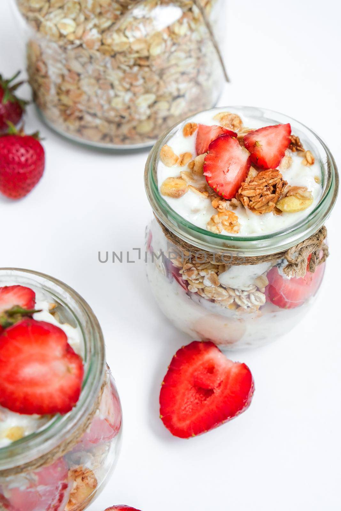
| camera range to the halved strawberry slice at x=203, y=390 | 34.6 cm |
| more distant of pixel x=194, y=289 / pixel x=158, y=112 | Pixel x=158, y=112 |
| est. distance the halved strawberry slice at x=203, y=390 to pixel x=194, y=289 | 4.3 cm |
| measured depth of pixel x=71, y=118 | 43.0 cm |
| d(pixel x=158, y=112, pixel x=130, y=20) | 4.9 cm |
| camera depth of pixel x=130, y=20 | 38.7 cm |
